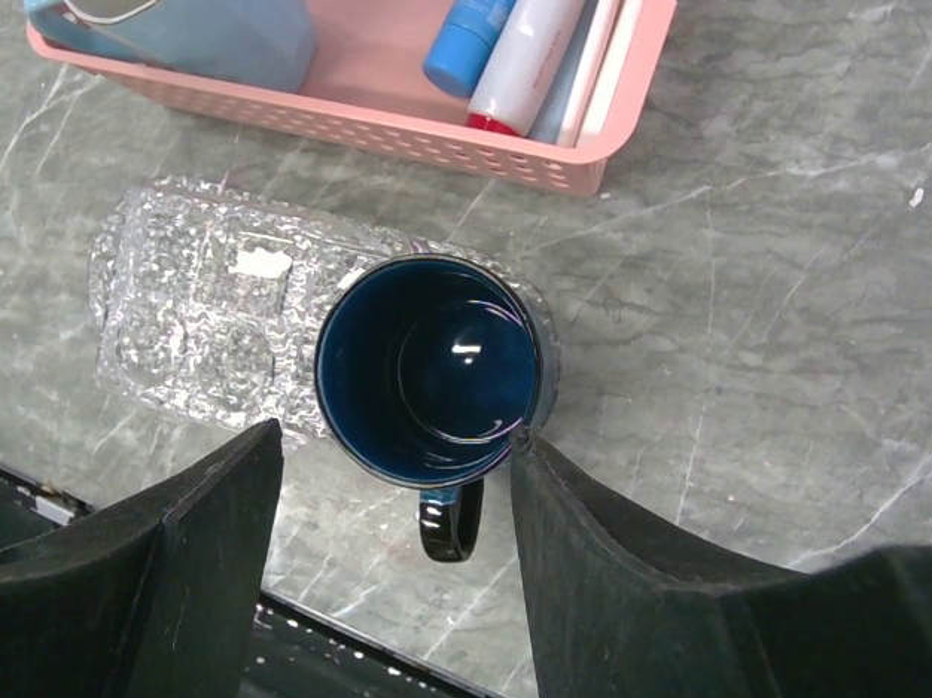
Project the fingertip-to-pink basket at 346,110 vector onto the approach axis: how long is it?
6.5 inches

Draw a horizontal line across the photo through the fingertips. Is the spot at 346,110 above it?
yes

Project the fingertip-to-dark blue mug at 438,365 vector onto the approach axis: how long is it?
4.8 inches

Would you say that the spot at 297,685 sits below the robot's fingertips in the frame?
yes

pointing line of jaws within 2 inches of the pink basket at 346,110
yes

